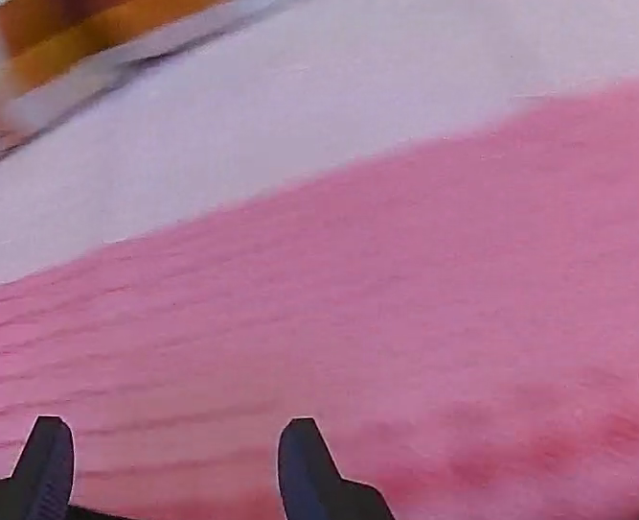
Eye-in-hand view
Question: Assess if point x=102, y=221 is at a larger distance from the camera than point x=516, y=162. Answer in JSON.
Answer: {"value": true}

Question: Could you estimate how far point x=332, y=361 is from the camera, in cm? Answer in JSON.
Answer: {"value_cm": 22.8}

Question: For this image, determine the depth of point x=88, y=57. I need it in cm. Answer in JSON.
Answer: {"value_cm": 40.0}

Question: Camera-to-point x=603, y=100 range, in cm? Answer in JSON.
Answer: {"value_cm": 25.9}

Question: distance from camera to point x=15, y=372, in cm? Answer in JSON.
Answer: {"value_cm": 28.3}

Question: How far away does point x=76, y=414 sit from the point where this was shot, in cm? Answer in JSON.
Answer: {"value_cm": 25.2}

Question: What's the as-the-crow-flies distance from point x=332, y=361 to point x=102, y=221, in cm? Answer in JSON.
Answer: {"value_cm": 18.4}

